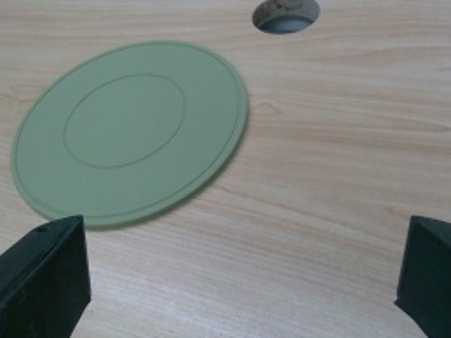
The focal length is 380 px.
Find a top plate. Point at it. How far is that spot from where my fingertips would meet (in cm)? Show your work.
Where the fingertips would meet: pixel (241, 230), depth: about 11.2 cm
Top plate: pixel (131, 133), depth: about 24.6 cm
Ahead = object depth - fingertip depth = 24.6 - 11.2 = 13.4 cm
Right of the fingertips: about -6.1 cm
Down from the fingertips: about -5.5 cm
Distance = sqrt(ahead^2 + right^2 + down^2) = sqrt(13.4^2 + (-6.1)^2 + (-5.5)^2) = 15.7 cm
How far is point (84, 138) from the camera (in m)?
0.25
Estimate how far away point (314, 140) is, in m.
0.22
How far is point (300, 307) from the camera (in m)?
0.17
